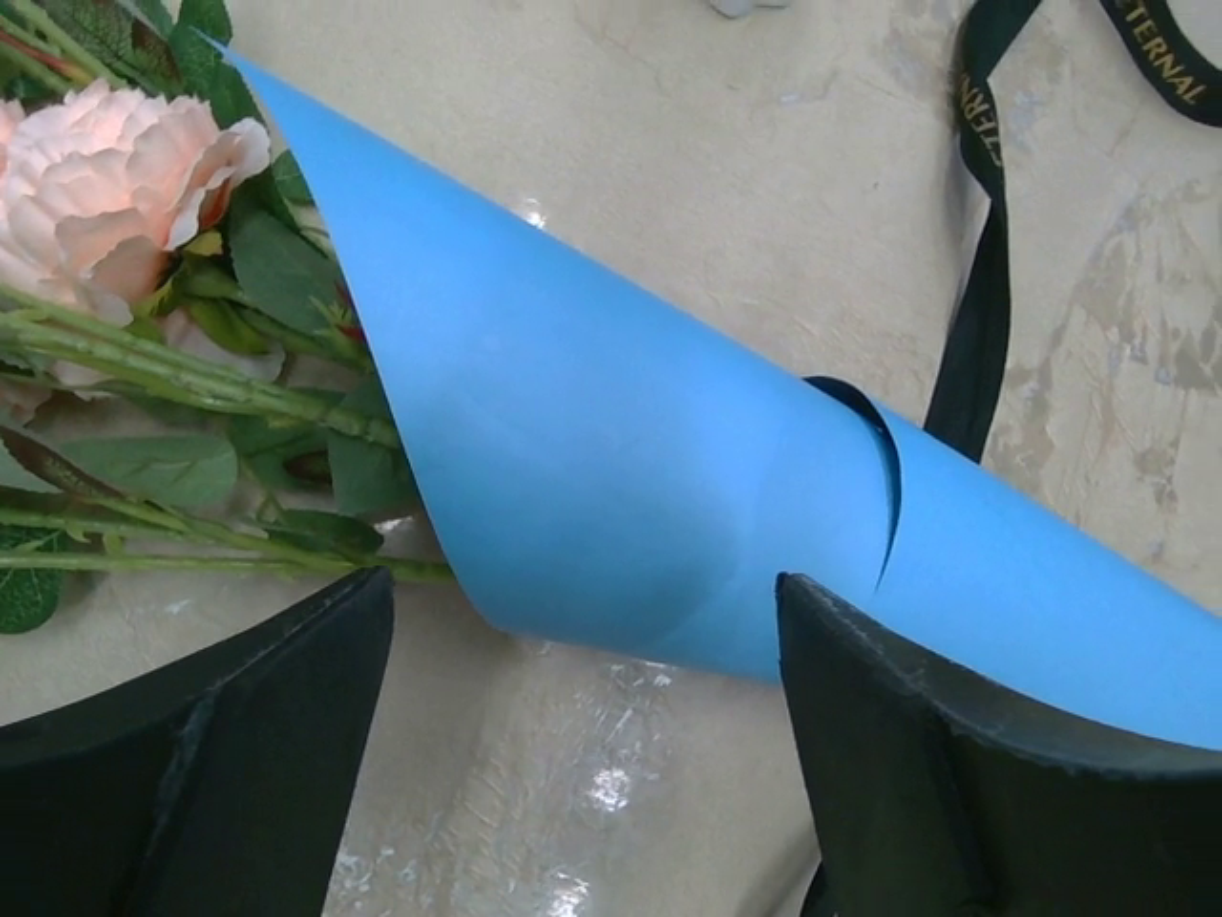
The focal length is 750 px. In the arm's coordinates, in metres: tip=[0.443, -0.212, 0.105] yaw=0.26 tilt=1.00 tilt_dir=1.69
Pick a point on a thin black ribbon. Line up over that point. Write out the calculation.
Thin black ribbon: at (1173, 65)
Going straight down, the gripper lands at: (570, 586)
Offset right in the picture ~ 0.278 m
Offset up in the picture ~ 0.225 m
Picture right, in the arm's axes = (cos(yaw), sin(yaw)) = (cos(0.26), sin(0.26)) = (0.966, 0.257)
Picture up, in the arm's axes = (-sin(yaw), cos(yaw)) = (-0.257, 0.966)
Move = offset right * picture right + offset up * picture up = 0.278 * (0.966, 0.257) + 0.225 * (-0.257, 0.966) = (0.211, 0.289) m
New position = tip + move = (0.443, -0.212) + (0.211, 0.289) = (0.654, 0.077) m
Length of the move = sqrt(0.211**2 + 0.289**2) = 0.358 m
Lined up to begin with (within 0.02 m)? 0.358 >= 0.02, so no
